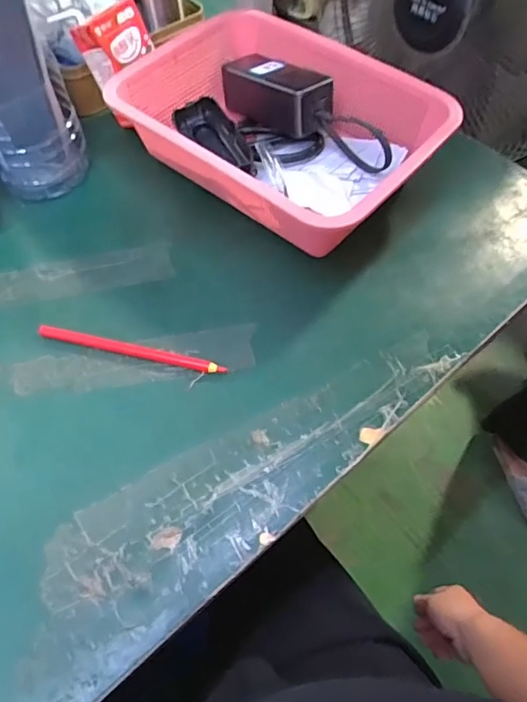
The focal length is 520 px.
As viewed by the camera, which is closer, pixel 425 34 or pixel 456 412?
pixel 425 34

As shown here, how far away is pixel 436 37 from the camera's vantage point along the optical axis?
0.59m

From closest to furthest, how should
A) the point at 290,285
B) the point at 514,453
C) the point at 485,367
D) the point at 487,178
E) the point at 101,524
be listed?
the point at 101,524 → the point at 290,285 → the point at 487,178 → the point at 514,453 → the point at 485,367

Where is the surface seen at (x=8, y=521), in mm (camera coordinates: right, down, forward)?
(-187, 125, 382)

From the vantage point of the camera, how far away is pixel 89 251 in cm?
49.6

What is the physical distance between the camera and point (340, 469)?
393mm

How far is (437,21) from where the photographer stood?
579 mm

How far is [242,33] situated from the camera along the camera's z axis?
576mm

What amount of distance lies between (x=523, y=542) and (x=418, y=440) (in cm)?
28.1

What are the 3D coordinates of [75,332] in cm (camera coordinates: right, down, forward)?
(-16.0, -1.6, 43.9)

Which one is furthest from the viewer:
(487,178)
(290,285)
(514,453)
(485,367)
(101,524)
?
(485,367)

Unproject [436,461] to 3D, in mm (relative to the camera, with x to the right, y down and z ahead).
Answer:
(377, 240, 1138)

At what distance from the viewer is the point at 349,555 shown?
103.6 centimetres

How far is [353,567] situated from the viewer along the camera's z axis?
40.36 inches

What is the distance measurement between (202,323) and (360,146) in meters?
0.25

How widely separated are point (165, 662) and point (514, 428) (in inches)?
33.52

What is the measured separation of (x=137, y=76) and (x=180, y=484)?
1.351 ft

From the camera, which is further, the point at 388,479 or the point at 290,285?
the point at 388,479

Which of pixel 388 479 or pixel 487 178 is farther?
pixel 388 479

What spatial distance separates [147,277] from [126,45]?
26.2 centimetres

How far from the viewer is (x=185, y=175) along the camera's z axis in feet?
1.74

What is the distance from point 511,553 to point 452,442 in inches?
9.45

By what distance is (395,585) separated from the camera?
3.307ft
